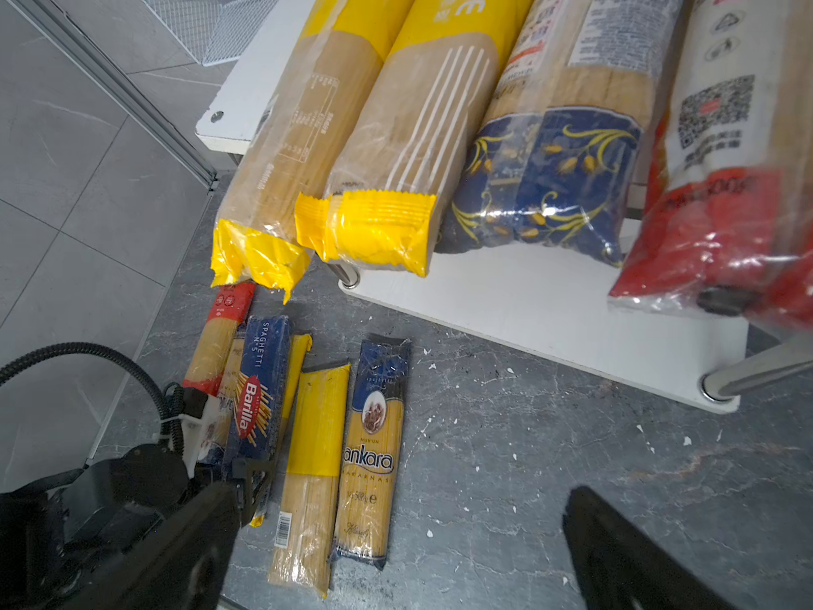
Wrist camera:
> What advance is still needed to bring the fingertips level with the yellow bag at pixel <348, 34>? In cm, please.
19.2
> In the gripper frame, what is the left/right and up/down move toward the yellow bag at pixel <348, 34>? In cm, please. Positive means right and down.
[-2.9, -13.1]
